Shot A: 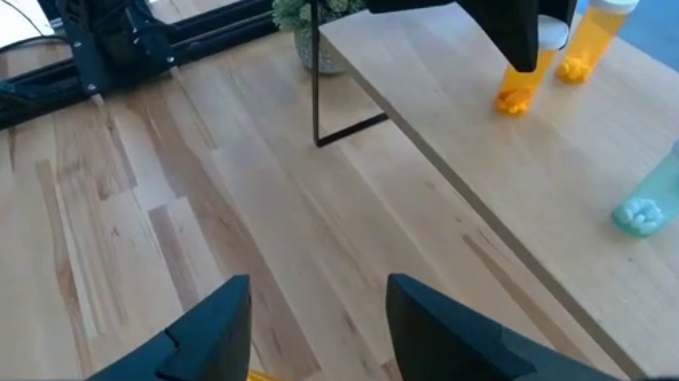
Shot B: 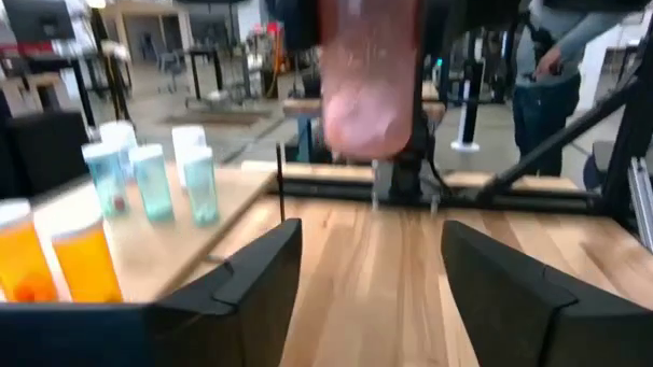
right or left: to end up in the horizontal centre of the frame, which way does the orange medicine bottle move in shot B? Right
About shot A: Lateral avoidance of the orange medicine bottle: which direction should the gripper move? Left
